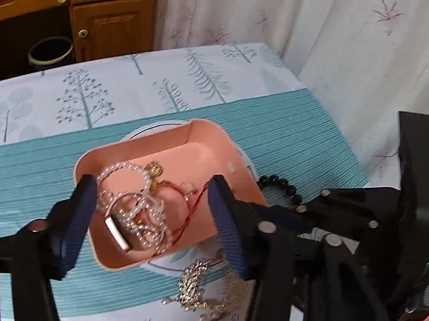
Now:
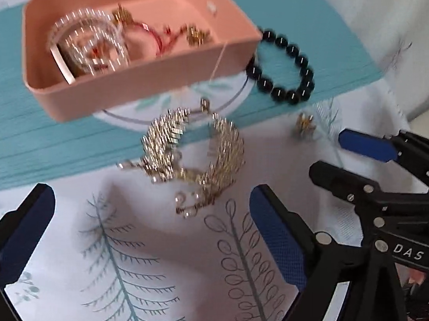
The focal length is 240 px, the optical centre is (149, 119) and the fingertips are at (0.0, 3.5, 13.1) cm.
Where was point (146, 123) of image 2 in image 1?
[179, 271]
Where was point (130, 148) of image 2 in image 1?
[169, 289]
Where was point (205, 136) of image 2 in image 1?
[220, 276]
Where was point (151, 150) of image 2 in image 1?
[184, 291]
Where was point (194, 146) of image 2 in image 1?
[213, 283]
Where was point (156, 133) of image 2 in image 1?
[188, 279]
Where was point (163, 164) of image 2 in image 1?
[193, 300]
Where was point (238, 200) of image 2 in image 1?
[240, 314]
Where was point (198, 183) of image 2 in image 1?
[215, 310]
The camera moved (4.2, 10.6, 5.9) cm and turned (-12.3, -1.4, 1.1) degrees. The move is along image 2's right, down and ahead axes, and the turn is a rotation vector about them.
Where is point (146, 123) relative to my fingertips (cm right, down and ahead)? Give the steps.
Match in image 1: (179, 271)
Lens distortion: too large to triangulate
Depth: about 18.3 cm
Right of the camera = (x - centre x) * depth / focal length = (146 - 149) * 18.3 / 240 = -0.2 cm
Down from the camera = (y - centre y) * depth / focal length = (123 - 119) * 18.3 / 240 = 0.3 cm
Offset = (right, down, depth) - fingertips = (-0.2, 0.3, 18.3) - (0.0, 3.5, 13.1) = (-0.2, -3.2, 5.2) cm
Between the fingers? no
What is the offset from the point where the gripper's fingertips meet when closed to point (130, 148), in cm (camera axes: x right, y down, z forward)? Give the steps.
Match in image 1: (169, 289)
Lens distortion: too large to triangulate
Depth: about 17.4 cm
Right of the camera = (x - centre x) * depth / focal length = (130 - 149) * 17.4 / 240 = -1.4 cm
Down from the camera = (y - centre y) * depth / focal length = (148 - 119) * 17.4 / 240 = 2.1 cm
Offset = (right, down, depth) - fingertips = (-1.4, 2.1, 17.4) - (0.0, 3.5, 13.1) = (-1.4, -1.4, 4.3) cm
Between the fingers? no
